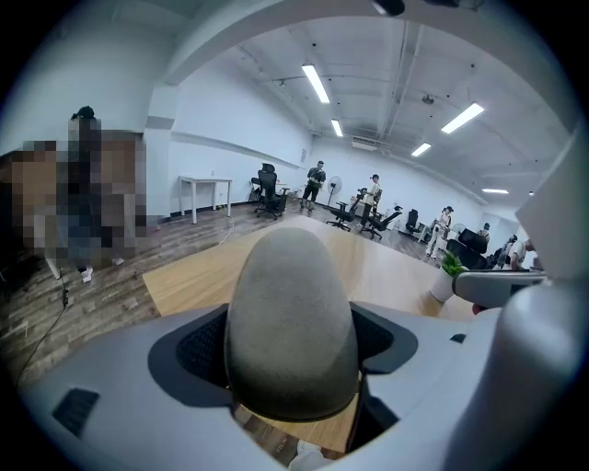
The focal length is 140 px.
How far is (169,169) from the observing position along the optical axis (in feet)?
5.554

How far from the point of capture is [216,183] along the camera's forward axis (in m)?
2.634

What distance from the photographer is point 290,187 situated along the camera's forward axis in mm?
5488

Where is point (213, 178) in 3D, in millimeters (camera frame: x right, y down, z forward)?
(-1316, -929, 2050)

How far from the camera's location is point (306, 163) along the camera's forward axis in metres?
5.843

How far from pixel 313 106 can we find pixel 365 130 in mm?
2144

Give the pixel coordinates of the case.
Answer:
(291, 321)

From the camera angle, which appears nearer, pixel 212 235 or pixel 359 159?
pixel 212 235

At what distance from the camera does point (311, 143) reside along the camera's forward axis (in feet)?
18.096

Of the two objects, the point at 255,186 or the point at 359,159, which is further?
the point at 359,159

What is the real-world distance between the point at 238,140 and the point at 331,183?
407.3 cm

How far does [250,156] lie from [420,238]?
6432 millimetres

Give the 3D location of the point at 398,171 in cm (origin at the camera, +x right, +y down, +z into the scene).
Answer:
(405.7, -241.1, 428.6)

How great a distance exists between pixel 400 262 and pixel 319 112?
5137 millimetres

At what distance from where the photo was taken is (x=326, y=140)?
5248mm

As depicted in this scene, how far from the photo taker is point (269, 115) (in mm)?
2913

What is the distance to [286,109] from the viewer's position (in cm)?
330.5

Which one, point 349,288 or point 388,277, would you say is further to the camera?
point 388,277
